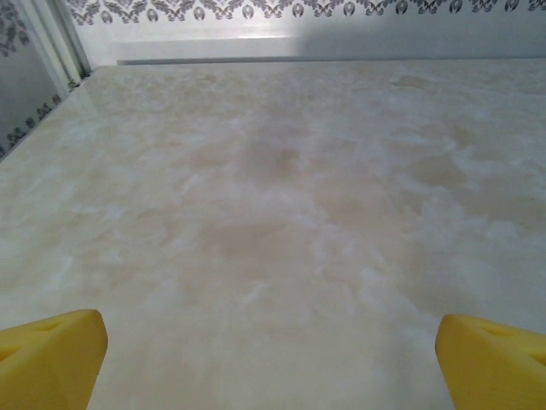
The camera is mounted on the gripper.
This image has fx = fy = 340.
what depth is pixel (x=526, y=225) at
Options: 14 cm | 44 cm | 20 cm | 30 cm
20 cm

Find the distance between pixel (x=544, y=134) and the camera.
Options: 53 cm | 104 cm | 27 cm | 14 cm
27 cm

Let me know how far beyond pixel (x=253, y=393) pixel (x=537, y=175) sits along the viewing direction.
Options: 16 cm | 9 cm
9 cm

